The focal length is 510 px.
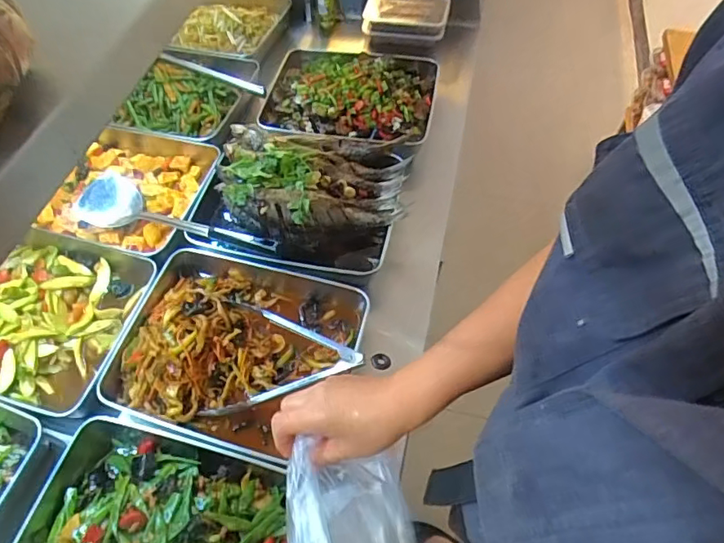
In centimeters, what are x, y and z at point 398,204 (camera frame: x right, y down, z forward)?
(5.1, -9.8, 75.2)

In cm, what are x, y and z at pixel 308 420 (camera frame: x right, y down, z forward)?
(-5.0, 13.6, 47.5)

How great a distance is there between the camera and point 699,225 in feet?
0.771

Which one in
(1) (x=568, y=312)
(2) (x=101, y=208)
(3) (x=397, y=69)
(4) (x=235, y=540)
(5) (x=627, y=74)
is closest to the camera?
(1) (x=568, y=312)

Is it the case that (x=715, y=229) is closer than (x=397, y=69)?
Yes

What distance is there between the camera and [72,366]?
670mm

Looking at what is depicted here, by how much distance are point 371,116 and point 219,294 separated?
0.393 metres

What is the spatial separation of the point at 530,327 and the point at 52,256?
71.0 centimetres

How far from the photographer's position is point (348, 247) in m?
0.774

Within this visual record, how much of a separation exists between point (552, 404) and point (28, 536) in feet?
1.884

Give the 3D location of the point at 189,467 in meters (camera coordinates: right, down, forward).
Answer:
(-0.198, 0.223, 0.578)

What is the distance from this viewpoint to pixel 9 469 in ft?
1.972

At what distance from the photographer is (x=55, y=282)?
69.5 centimetres

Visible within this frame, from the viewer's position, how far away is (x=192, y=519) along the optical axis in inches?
20.42

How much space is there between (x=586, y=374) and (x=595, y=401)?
0.064 feet

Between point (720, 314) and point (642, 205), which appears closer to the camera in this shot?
point (720, 314)

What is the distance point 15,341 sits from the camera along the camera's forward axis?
64.5 centimetres

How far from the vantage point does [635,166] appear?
0.828 feet

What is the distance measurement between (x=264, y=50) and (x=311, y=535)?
2.958 ft

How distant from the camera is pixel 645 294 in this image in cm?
24.9

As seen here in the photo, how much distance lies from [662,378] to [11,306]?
74.5 centimetres

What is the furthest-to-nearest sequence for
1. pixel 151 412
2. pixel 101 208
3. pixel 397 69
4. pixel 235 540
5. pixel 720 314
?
1. pixel 397 69
2. pixel 101 208
3. pixel 151 412
4. pixel 235 540
5. pixel 720 314

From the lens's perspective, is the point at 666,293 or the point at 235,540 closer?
the point at 666,293
